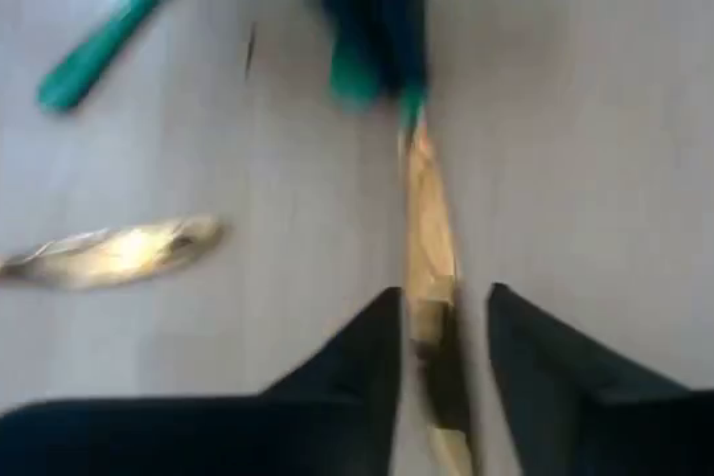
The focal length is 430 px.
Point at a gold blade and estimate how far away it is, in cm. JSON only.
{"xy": [102, 258], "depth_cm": 18.0}
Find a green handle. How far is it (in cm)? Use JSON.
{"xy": [69, 81], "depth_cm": 20.0}
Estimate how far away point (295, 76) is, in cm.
17.8
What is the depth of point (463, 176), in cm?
15.4
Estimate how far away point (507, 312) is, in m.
0.09
